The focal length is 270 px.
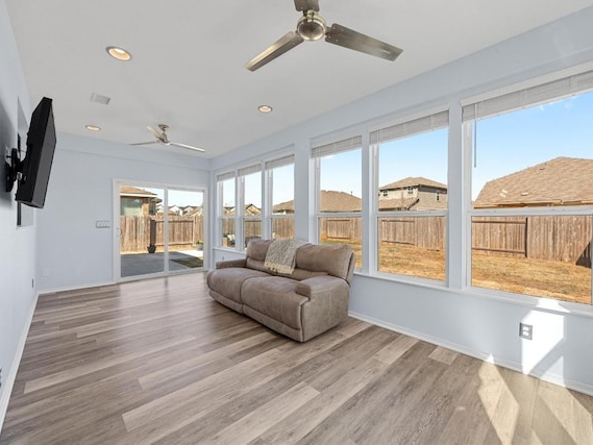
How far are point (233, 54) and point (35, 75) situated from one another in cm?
216

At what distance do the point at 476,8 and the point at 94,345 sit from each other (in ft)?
14.3

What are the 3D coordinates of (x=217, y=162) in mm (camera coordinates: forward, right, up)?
(6402, -1848, 1424)

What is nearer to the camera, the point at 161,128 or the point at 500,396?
the point at 500,396

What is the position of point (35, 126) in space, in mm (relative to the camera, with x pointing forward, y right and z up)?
(1876, -1751, 646)

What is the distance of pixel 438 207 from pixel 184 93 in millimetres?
3194

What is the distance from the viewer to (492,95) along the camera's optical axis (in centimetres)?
235

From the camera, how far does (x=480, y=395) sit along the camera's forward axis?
1869 millimetres

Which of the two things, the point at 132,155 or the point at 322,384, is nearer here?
the point at 322,384

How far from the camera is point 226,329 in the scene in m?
3.04

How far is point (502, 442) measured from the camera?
148 centimetres

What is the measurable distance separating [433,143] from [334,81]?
1.28 meters

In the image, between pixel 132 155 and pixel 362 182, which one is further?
pixel 132 155

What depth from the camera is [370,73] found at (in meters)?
2.78

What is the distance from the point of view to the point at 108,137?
4987 millimetres

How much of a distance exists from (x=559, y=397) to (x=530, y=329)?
1.51 feet

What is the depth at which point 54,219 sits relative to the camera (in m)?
4.75

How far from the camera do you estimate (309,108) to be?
3.68m

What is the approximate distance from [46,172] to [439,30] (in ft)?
10.8

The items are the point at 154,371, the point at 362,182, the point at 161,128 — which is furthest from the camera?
the point at 161,128

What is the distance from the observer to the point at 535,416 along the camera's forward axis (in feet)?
5.46

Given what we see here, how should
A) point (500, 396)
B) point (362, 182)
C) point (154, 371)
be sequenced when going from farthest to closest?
point (362, 182)
point (154, 371)
point (500, 396)

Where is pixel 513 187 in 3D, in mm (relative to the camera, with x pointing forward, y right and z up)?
(2329, 1938, 316)
